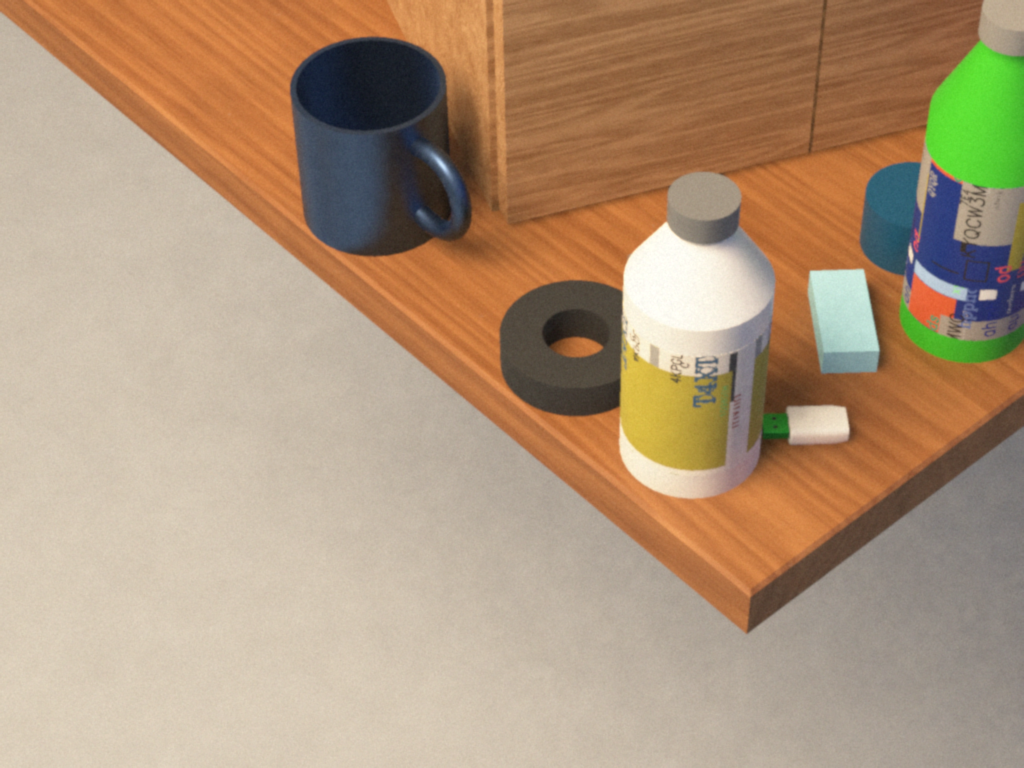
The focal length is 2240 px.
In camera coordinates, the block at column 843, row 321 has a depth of 1058mm.
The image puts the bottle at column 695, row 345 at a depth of 932mm.
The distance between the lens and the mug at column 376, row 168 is 1074mm.
